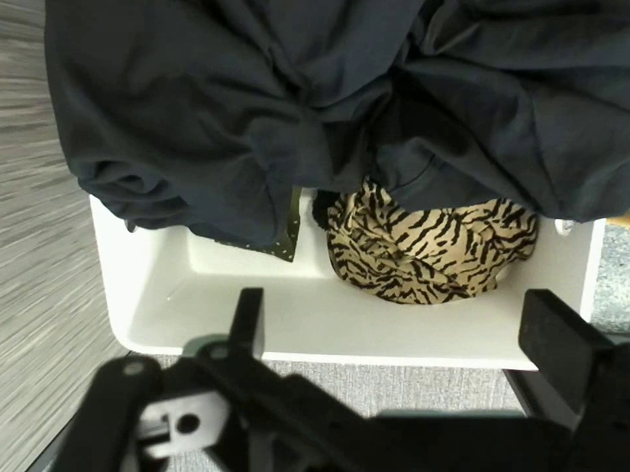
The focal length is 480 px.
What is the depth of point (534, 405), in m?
1.076
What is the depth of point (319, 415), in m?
0.087
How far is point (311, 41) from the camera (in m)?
0.292
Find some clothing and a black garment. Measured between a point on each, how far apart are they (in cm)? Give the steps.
Clothing: pixel (422, 257), depth ≈ 42.2 cm
Black garment: pixel (481, 100), depth ≈ 31.6 cm
Difference across the image ≈ 10.8 cm
Depth difference = 42.2 - 31.6 = 10.6 cm
Straight-line distance = √(difference across the image² + depth difference²) = √(10.8² + 10.6²) = 15.1 cm
